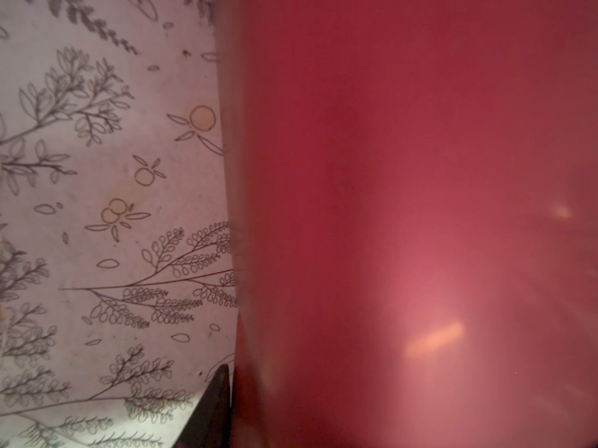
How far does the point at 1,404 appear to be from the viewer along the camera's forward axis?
0.226ft

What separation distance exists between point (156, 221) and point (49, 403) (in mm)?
70

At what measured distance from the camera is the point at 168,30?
7.9 cm

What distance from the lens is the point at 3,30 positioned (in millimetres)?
62

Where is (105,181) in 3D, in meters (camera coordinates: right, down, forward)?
(-0.064, -0.013, 0.076)

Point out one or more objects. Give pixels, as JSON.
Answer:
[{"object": "paper", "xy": [424, 194]}]

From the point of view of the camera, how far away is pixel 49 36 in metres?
0.066

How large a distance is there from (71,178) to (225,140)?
0.050 meters

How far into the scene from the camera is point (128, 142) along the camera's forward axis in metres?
0.077

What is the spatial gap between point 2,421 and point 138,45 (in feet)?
0.411

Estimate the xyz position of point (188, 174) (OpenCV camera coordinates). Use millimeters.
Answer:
(-40, -17, 86)

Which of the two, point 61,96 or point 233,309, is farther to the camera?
point 233,309

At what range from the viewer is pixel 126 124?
7.6 cm

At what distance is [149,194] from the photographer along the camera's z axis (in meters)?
0.081

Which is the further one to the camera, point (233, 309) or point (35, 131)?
point (233, 309)

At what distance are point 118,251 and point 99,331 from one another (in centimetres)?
2.8

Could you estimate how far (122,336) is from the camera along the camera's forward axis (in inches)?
3.24
